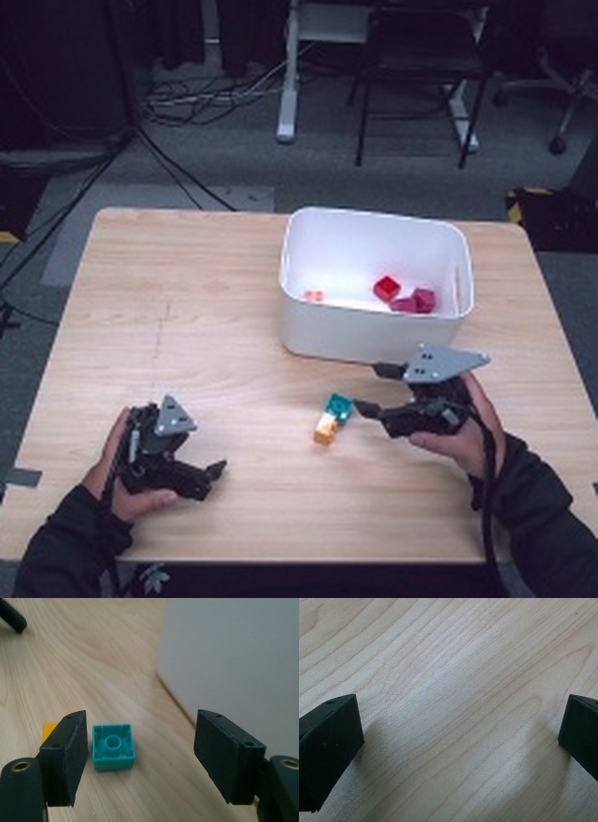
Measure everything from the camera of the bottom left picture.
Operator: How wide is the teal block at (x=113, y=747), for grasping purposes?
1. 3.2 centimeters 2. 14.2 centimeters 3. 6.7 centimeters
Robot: 1.
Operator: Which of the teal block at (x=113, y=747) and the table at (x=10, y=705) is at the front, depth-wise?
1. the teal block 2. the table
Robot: 1.
